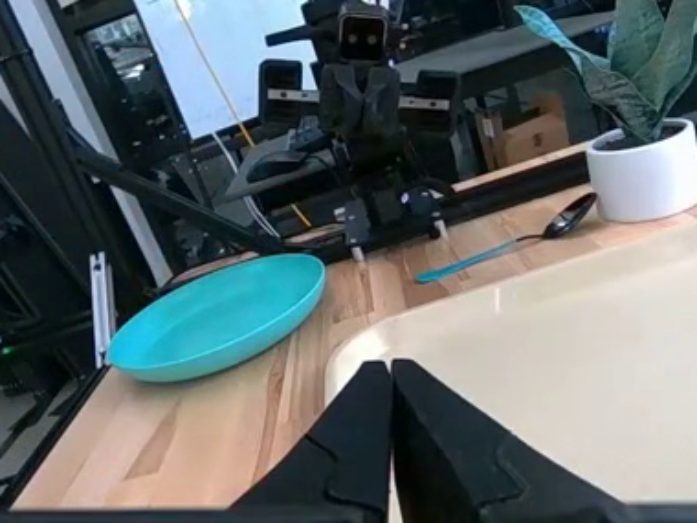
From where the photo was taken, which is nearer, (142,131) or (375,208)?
(375,208)

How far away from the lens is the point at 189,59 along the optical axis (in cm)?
302.3

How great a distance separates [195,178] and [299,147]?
8.126 ft

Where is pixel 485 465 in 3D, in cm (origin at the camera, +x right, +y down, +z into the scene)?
(1.5, 2.3, 6.6)

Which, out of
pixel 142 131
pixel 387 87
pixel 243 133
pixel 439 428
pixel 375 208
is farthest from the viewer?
pixel 142 131

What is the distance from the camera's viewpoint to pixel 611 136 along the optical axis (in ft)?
2.013

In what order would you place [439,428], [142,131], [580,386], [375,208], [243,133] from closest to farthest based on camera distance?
[439,428] < [580,386] < [375,208] < [243,133] < [142,131]

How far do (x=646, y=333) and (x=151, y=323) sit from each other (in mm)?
515

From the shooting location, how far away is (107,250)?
29.20 inches

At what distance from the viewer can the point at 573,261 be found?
49.0 cm

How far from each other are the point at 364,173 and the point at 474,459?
0.683m

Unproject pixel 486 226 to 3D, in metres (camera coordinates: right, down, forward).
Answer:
(0.161, -0.040, 0.700)

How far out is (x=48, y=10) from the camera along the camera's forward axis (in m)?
3.294

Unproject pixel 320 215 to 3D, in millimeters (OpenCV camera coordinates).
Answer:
(-53, -85, 1112)

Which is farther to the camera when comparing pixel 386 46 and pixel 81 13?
pixel 81 13

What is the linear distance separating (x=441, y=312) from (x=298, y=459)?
0.448 meters

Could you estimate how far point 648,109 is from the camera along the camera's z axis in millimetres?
553

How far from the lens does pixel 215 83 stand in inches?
120.18

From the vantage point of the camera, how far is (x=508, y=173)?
854 millimetres

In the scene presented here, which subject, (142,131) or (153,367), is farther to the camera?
(142,131)

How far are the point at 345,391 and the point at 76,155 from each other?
710mm

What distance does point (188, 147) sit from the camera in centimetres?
329.5

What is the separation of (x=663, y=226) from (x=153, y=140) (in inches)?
134.96
